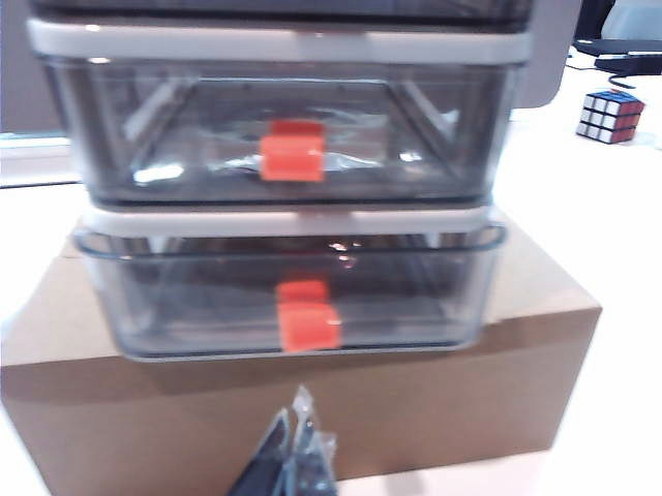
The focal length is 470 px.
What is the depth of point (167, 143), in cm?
13.3
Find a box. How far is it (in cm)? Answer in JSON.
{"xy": [109, 424], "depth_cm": 18.2}
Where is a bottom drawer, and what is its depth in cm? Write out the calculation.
Position in the image: (182, 297)
Edge pixels: (99, 295), (486, 290)
Size in pixels = √((486 - 99)² + (295 - 290)²) = 387 px
True size ≈ 13.4 cm
Distance = focal length · true size / size in pixels = 470 · 13.4 / 387 = 16.3 cm
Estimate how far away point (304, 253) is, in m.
0.157
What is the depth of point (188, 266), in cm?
15.4
